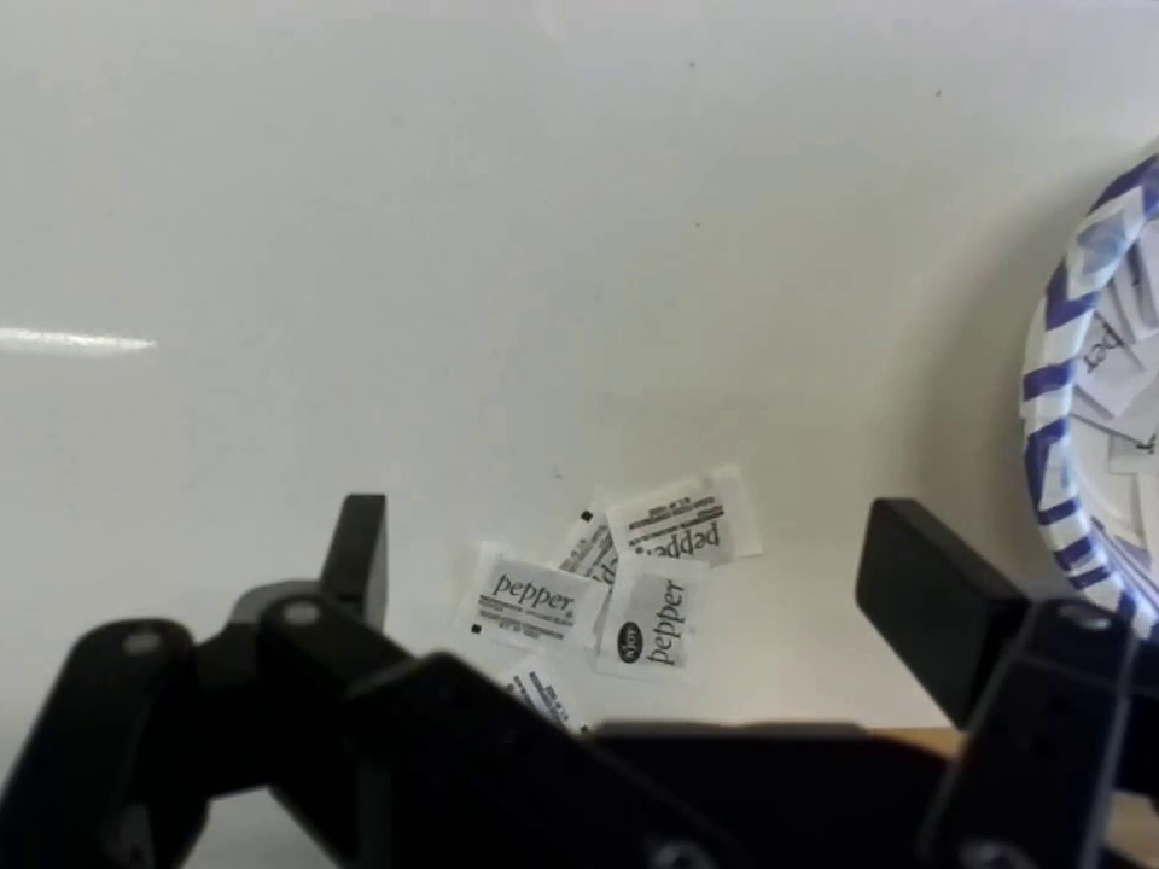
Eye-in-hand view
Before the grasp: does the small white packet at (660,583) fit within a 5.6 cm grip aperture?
yes

